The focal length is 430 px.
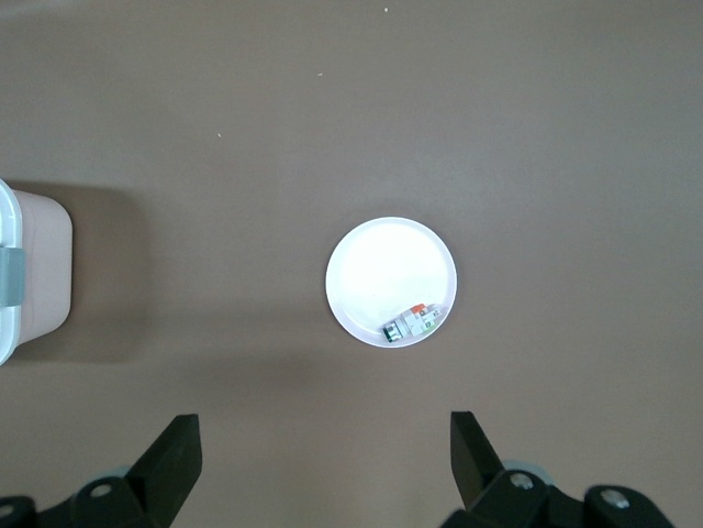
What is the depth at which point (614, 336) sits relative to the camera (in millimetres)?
619

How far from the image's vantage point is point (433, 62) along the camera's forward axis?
0.59m

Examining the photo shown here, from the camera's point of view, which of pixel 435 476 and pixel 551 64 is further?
pixel 435 476

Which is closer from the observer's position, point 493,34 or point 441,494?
point 493,34

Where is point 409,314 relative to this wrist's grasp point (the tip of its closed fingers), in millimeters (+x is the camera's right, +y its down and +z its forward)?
(88, 8, 431)

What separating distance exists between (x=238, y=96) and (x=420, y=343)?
1.440ft

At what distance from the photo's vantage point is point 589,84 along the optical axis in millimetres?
596

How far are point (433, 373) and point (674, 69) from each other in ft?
1.80

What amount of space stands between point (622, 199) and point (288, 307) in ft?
1.66

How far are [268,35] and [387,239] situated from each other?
331 mm

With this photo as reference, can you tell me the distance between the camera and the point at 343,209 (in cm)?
60.9

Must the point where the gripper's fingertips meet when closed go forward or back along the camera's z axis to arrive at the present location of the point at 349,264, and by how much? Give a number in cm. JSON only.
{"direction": "forward", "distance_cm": 44.7}

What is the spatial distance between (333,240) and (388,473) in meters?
0.36

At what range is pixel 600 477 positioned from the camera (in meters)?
0.63

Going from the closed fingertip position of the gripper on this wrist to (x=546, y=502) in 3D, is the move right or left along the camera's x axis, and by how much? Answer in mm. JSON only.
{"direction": "right", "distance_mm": 55}

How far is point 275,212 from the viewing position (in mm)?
610

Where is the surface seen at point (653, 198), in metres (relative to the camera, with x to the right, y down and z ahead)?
(0.431, -0.097, 0.606)

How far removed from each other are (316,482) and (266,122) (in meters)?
0.53

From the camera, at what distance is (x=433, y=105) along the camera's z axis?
0.60m

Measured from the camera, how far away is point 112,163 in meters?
0.61

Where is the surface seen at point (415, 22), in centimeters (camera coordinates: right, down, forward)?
(8.7, -34.1, 59.2)

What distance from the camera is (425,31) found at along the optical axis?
0.59m

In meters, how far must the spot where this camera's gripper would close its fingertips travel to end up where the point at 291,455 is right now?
0.53

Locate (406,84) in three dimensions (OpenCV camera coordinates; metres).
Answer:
(0.075, -0.256, 0.597)

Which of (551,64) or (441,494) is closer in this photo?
(551,64)
